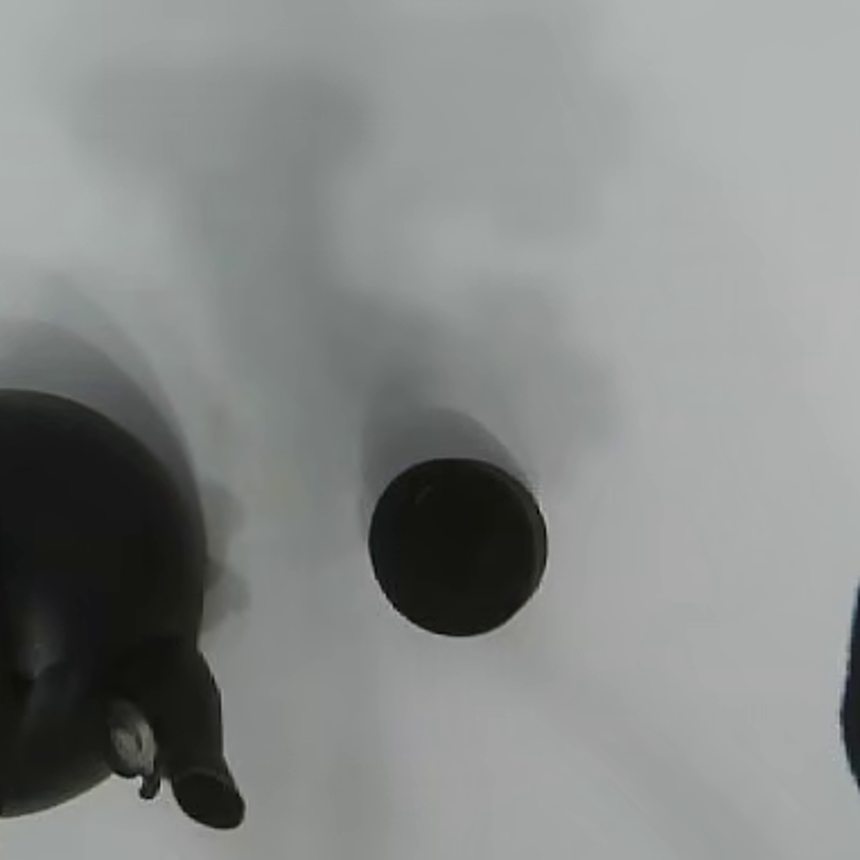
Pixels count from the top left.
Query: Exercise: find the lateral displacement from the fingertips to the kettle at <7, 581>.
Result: Left 3.9 in
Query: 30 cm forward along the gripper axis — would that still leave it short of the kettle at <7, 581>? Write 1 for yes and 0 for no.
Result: 0
